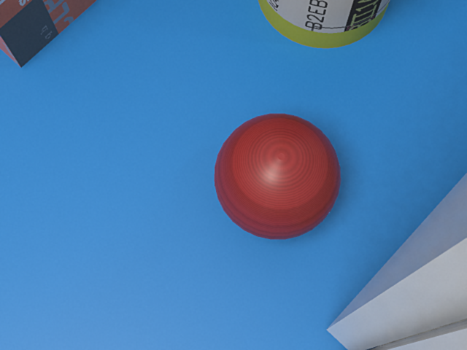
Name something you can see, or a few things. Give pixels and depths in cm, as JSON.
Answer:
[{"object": "ball", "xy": [277, 176], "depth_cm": 26.0}]

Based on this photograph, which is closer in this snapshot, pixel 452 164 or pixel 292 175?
pixel 292 175

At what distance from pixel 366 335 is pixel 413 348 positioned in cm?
7.1

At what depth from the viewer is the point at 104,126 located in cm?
31.9

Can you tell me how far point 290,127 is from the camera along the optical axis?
26.9cm

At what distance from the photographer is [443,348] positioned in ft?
0.48

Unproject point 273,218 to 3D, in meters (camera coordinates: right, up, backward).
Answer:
(0.015, -0.016, -0.265)

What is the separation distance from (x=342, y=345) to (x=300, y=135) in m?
0.09

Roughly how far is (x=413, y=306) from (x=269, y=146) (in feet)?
0.35

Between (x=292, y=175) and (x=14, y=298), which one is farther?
(x=14, y=298)

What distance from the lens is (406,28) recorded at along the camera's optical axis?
0.33m

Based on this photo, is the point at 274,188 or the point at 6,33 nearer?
the point at 274,188

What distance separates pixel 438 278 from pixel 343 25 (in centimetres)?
18.9

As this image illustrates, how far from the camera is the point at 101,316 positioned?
294mm

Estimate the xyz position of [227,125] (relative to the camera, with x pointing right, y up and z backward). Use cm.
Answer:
(-0.3, 2.2, -31.9)

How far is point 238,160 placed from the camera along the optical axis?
26.7 centimetres

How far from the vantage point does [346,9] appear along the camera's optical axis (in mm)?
297

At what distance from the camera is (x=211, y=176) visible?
312mm
